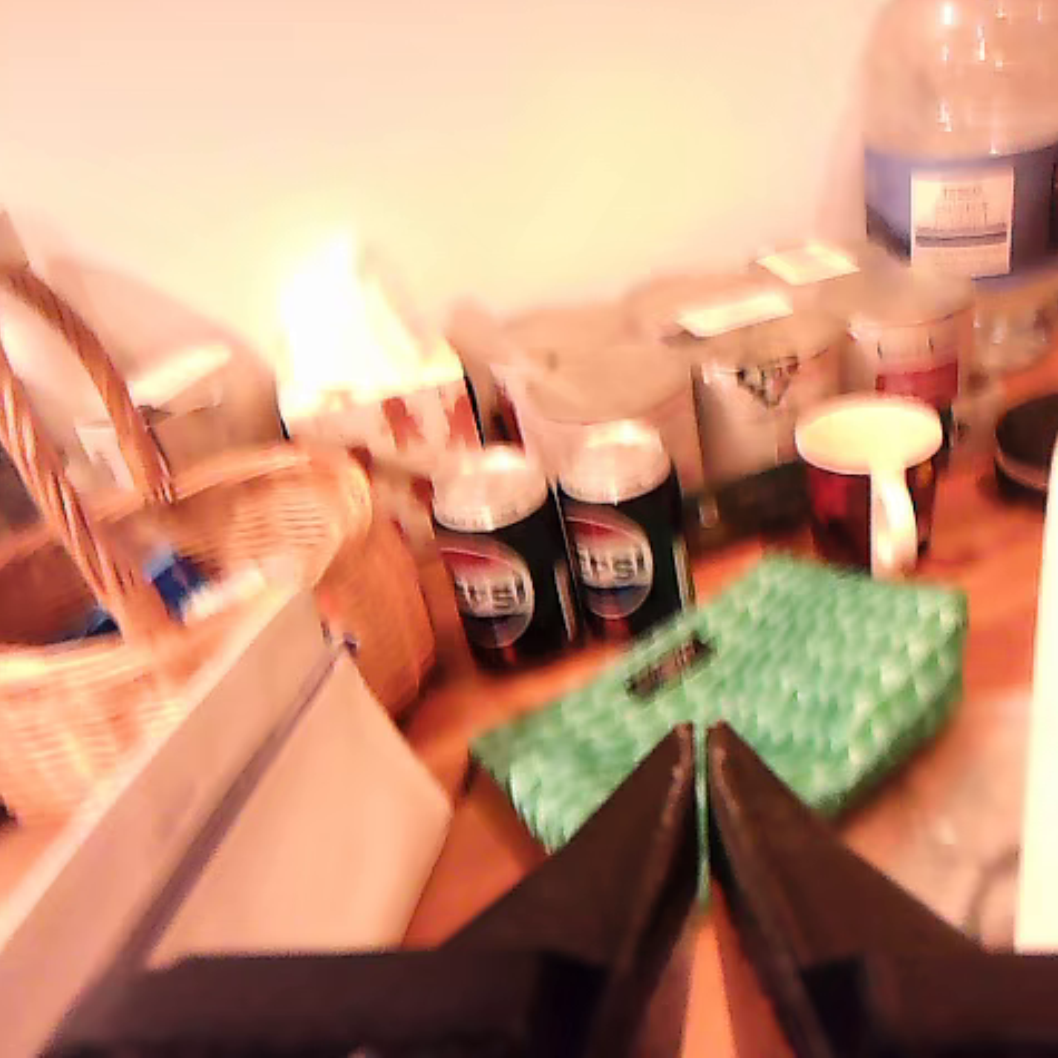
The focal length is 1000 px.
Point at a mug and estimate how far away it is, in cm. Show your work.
Pixel: (869, 446)
Opposite edges: (807, 476), (933, 494)
Span in pixels = √((933 - 807)² + (494 - 476)²) = 127 px
Actual span ≈ 7.1 cm
Distance from the camera = focal length · actual span / span in pixels = 1000 · 7.1 / 127 = 55.9 cm
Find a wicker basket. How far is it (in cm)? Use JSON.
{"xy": [43, 713], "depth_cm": 43.4}
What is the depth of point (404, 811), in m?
0.433
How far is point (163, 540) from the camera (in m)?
0.550
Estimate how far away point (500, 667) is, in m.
0.549
